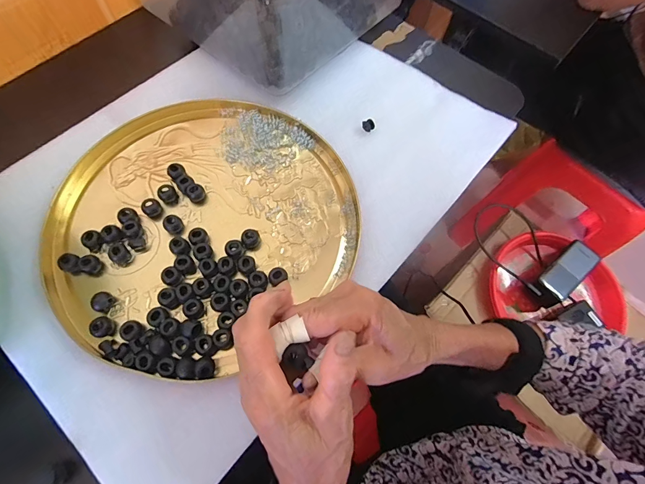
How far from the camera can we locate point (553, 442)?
57.6 cm

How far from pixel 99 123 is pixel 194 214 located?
0.597 feet

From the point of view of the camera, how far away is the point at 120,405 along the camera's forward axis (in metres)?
0.29

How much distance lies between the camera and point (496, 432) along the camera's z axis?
0.42 metres

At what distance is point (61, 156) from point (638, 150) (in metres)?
0.95

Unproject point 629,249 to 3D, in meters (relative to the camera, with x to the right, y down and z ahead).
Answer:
(1.326, 0.031, 1.495)

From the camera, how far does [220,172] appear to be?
0.37 meters

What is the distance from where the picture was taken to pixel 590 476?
0.857 ft

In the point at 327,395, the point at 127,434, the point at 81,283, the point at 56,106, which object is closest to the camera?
the point at 327,395

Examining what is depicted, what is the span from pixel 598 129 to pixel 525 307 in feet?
1.34

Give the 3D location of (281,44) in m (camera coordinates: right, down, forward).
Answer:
(-0.041, -0.199, 0.349)

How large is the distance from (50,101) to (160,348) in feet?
1.36

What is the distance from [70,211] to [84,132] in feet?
0.38

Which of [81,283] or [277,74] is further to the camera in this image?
[277,74]

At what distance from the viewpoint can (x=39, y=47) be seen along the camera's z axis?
0.43 m

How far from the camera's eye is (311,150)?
1.275 ft

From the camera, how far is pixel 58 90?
47.7 cm

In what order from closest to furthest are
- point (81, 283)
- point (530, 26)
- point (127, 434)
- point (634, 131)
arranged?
point (127, 434) < point (81, 283) < point (634, 131) < point (530, 26)

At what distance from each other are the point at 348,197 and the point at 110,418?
0.29 meters

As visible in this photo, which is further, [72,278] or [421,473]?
[421,473]

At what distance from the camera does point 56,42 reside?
1.454ft

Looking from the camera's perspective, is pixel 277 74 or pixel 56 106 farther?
pixel 56 106

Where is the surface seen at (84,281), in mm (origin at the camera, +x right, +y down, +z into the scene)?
(-221, 37, 322)
